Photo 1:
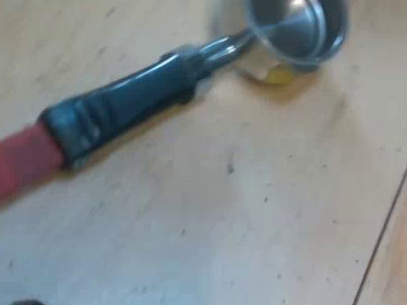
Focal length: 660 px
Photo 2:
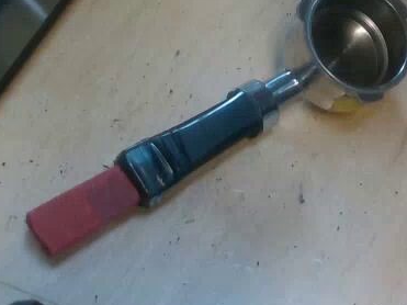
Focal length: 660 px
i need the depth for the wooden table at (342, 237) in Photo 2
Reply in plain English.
The wooden table at (342, 237) in Photo 2 is at a depth of 0.316 metres.
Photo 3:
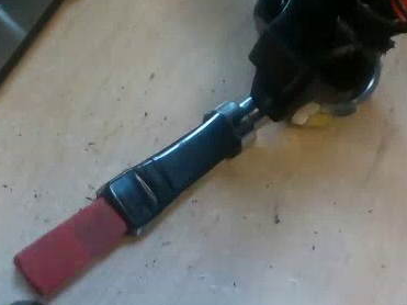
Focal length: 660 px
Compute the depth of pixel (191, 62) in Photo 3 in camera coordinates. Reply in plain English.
In camera coordinates, pixel (191, 62) in Photo 3 has a depth of 0.372 metres.
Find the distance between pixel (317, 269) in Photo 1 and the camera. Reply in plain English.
The depth of pixel (317, 269) in Photo 1 is 0.307 metres.
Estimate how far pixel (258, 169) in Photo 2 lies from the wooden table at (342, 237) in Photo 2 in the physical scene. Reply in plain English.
As the crow flies, the wooden table at (342, 237) in Photo 2 to pixel (258, 169) in Photo 2 is 0.053 metres.
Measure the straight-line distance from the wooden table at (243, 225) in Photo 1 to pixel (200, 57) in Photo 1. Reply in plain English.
The straight-line distance between the wooden table at (243, 225) in Photo 1 and pixel (200, 57) in Photo 1 is 0.084 metres.
